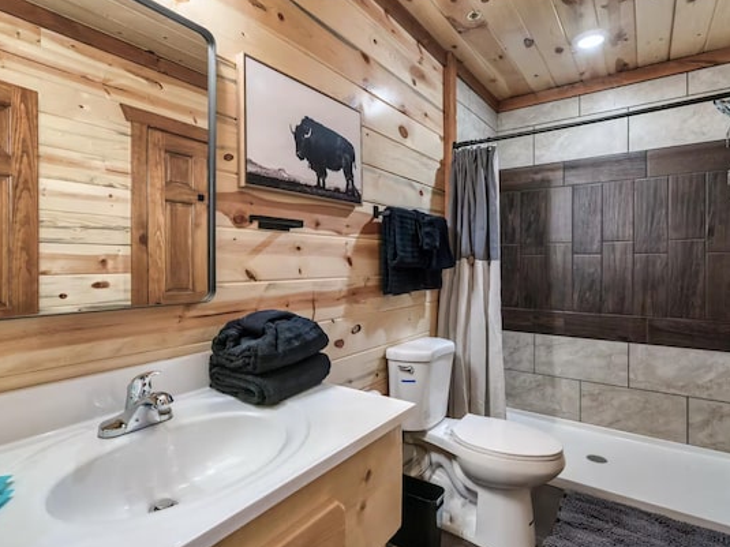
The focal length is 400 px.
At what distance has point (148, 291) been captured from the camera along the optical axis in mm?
1020

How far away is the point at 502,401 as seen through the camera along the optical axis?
206 centimetres

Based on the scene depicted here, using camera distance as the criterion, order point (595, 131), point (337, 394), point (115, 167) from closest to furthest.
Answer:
point (115, 167)
point (337, 394)
point (595, 131)

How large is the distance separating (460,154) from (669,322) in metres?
1.62

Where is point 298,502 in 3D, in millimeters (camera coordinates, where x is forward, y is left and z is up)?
(719, 120, -413)

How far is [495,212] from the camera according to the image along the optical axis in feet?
6.86

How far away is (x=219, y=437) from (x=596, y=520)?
1.63 m

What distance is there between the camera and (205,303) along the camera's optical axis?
1.14 metres

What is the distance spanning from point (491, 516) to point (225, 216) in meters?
1.45

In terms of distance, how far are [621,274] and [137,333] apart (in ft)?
8.77

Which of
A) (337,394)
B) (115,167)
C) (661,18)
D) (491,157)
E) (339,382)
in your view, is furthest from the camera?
(491,157)

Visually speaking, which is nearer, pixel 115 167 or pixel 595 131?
pixel 115 167

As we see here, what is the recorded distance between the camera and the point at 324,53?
1434mm

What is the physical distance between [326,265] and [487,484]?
41.5 inches

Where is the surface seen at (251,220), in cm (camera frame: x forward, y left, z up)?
(125, 35, 16)

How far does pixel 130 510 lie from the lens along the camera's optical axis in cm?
81

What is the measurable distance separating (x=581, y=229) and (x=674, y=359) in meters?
0.94

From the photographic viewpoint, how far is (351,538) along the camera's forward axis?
0.71m

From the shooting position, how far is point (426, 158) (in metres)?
2.09

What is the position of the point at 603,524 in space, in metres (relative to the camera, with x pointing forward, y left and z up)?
(1.62, -0.97, -1.02)

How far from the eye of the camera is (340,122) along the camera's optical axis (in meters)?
1.53

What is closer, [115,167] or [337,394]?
[115,167]

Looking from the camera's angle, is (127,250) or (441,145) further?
(441,145)
